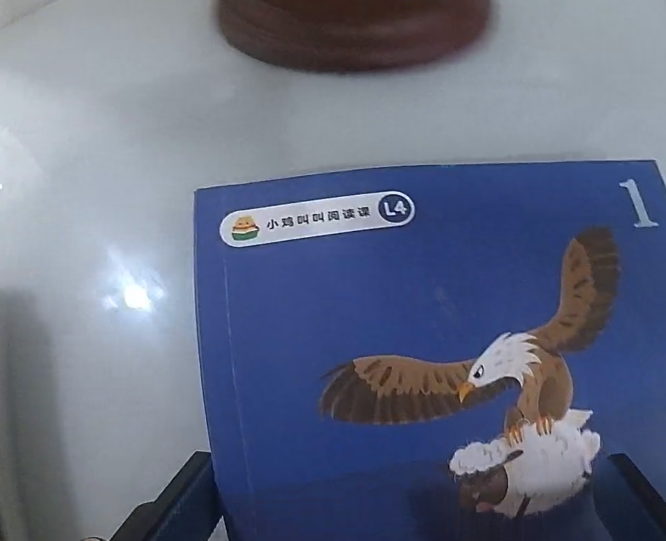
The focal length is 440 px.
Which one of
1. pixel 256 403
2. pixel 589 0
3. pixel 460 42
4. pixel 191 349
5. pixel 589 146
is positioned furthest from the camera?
pixel 589 0

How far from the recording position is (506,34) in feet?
0.569

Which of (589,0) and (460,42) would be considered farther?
(589,0)

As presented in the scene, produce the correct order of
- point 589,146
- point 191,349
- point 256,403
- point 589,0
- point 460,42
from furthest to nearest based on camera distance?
point 589,0 > point 460,42 > point 589,146 > point 191,349 > point 256,403

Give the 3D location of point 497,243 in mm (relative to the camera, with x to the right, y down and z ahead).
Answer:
(43, -8, 109)

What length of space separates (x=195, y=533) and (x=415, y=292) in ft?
0.254

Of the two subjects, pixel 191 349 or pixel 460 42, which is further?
pixel 460 42

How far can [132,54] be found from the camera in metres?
0.174

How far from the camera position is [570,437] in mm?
89

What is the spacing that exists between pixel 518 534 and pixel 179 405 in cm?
9.4

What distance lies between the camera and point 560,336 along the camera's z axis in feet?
0.323

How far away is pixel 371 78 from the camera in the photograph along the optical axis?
158 mm

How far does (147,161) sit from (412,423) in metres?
0.125

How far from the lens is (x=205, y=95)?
15.7 centimetres

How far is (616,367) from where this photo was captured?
9.4 cm

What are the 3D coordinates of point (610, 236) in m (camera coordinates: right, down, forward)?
(0.080, -0.013, 0.109)

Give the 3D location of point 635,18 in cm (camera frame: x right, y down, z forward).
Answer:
(18.0, -17.4, 19.6)

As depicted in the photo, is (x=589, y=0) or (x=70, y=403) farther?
(x=589, y=0)

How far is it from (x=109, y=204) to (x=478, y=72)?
0.149 meters

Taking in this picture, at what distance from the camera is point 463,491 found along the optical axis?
0.281ft

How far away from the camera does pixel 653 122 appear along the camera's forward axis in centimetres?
15.5

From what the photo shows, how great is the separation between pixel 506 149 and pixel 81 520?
0.185 m

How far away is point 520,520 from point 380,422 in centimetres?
4.1
